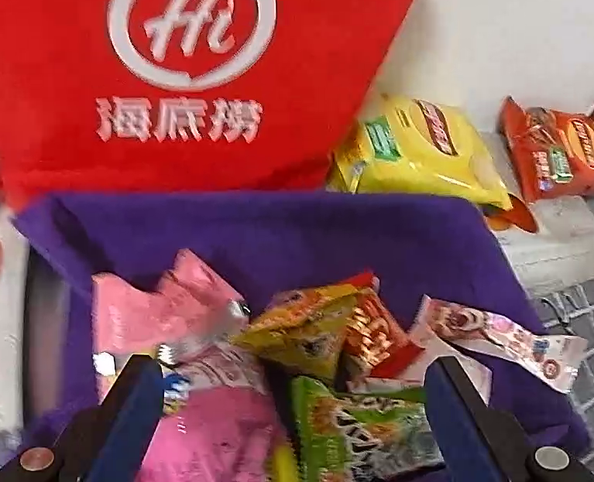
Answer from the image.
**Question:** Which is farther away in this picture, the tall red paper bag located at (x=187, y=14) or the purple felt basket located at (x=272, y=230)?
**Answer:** The purple felt basket

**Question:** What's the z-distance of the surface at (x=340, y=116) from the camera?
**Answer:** 29.3 cm

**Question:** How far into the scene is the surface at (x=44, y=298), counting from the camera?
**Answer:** 25.2 cm

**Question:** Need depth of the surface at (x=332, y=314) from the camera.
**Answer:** 23.4 cm

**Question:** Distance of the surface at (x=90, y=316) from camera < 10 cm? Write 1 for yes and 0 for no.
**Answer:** 0

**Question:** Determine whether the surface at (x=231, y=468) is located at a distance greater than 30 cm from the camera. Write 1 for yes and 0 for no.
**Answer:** 0

